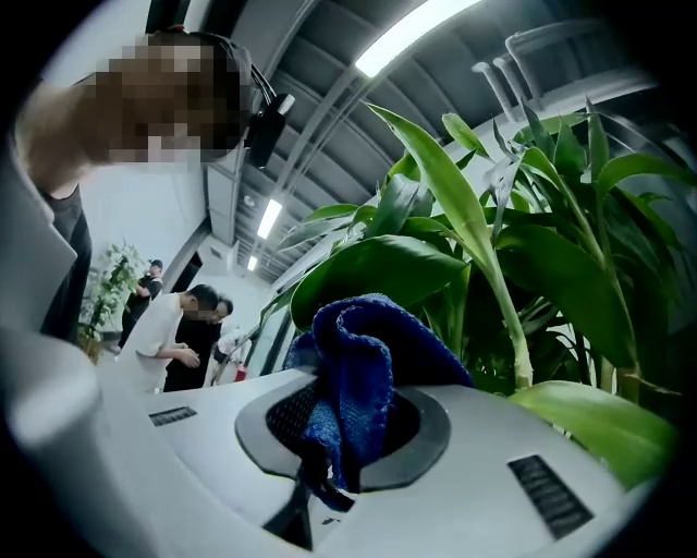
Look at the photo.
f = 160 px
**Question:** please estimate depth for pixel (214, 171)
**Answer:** 6.9 ft

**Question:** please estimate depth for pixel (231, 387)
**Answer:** 0.2 ft

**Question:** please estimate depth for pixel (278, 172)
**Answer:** 7.8 ft

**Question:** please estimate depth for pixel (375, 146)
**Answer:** 5.6 ft

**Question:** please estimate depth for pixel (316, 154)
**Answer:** 6.5 ft

